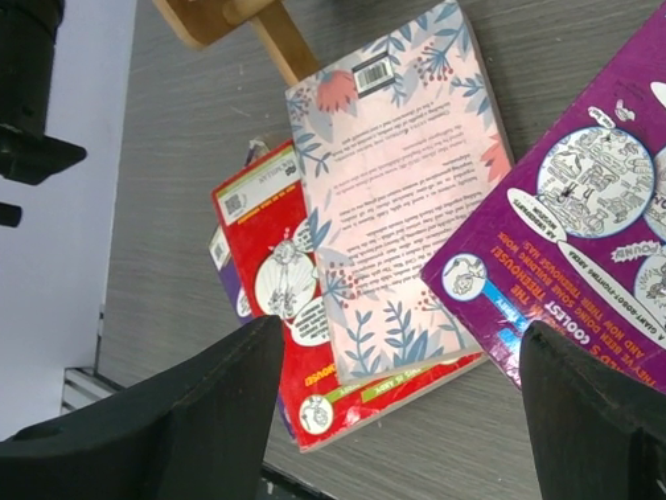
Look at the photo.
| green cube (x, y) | Not found. |
| pixel of the pale floral book | 397,187 |
| red book (x, y) | 278,281 |
